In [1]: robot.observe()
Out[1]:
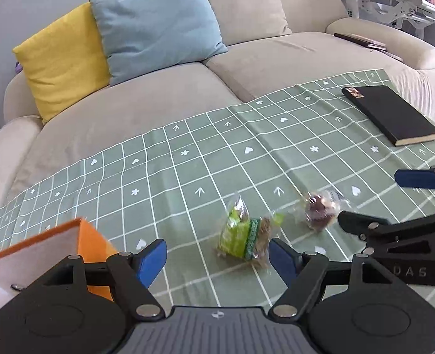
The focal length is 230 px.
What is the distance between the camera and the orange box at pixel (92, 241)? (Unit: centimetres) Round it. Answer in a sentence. The orange box at pixel (92, 241) sits 16cm from the camera.
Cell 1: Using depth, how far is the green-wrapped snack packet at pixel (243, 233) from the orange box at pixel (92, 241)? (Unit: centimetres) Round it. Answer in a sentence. Measured in 3D, the distance from the green-wrapped snack packet at pixel (243, 233) to the orange box at pixel (92, 241) is 13cm.
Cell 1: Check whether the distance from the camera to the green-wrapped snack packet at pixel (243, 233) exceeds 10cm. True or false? True.
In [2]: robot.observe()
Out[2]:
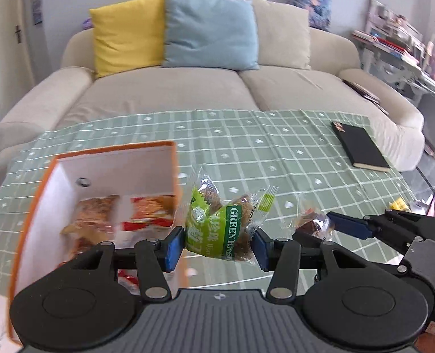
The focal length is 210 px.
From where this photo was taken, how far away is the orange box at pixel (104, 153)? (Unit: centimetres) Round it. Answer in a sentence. Relative to the camera, the orange box at pixel (104, 153) sits at a depth of 29cm.
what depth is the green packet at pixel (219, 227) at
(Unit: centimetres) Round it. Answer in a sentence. In camera coordinates, the green packet at pixel (219, 227) has a depth of 12cm.
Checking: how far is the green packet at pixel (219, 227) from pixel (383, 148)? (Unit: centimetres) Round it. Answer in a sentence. The green packet at pixel (219, 227) and pixel (383, 148) are 94cm apart.
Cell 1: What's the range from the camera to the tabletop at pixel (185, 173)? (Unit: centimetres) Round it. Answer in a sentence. The range from the camera to the tabletop at pixel (185, 173) is 35cm.
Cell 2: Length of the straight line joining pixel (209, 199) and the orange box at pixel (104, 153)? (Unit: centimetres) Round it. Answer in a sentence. The direct distance between pixel (209, 199) and the orange box at pixel (104, 153) works out to 24cm.
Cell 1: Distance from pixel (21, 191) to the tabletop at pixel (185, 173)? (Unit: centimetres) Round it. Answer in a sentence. The real-world distance between the tabletop at pixel (185, 173) and pixel (21, 191) is approximately 45cm.
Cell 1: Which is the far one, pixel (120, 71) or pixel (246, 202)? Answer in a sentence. Of pixel (120, 71) and pixel (246, 202), the one farther from the camera is pixel (120, 71).
